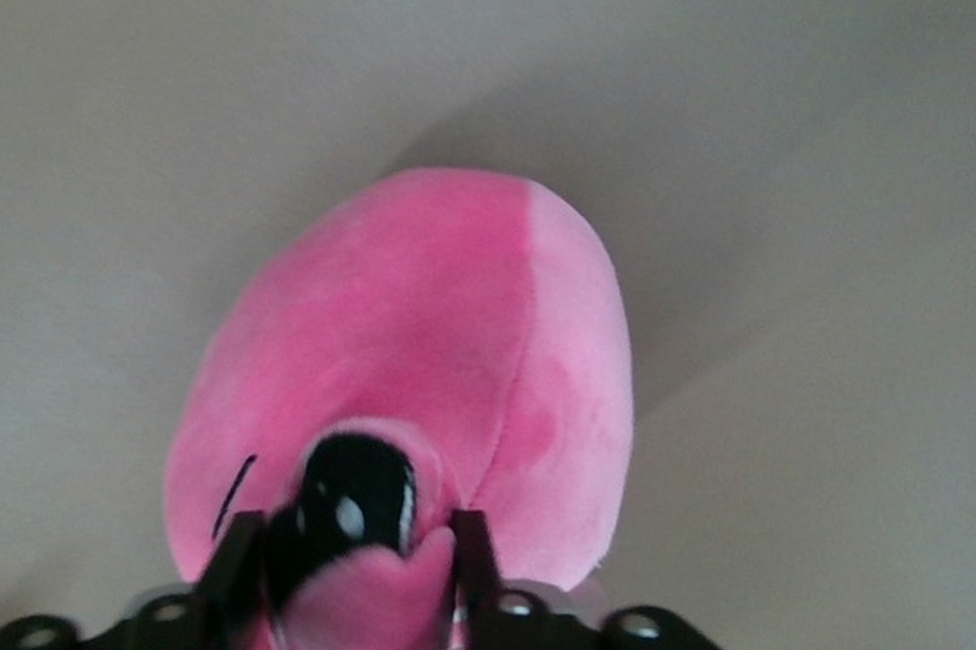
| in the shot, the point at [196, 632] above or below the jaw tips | Below. |
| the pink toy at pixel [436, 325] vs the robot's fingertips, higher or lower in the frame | Higher. |
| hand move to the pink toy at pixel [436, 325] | 2 cm to the right, 5 cm up, 2 cm forward. |
